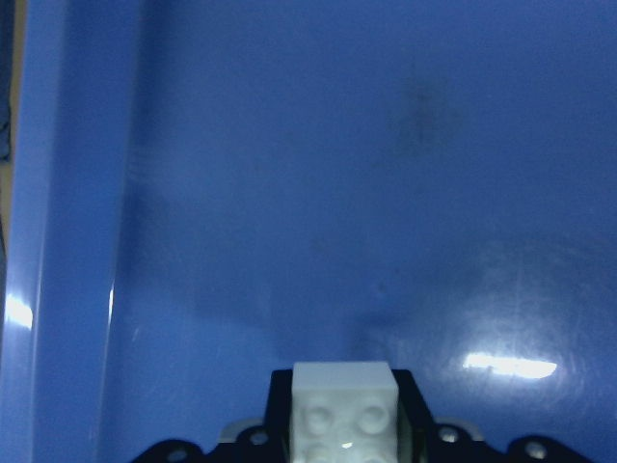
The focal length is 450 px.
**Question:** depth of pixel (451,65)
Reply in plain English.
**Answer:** That's 16.6cm.

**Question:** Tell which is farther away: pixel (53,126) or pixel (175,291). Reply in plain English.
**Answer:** Probably pixel (175,291).

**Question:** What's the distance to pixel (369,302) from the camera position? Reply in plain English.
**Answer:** It's about 18.0cm away.

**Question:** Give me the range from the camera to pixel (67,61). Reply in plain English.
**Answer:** 15.3cm from the camera.

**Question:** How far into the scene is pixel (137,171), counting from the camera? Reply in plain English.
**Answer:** I'd estimate 18.2cm.

